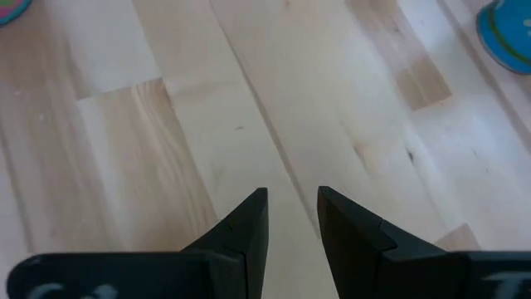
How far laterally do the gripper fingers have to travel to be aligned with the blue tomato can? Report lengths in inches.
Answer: 6.2 to the right
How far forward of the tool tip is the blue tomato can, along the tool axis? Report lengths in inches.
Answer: 4.5
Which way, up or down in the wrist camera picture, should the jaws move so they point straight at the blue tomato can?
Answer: up
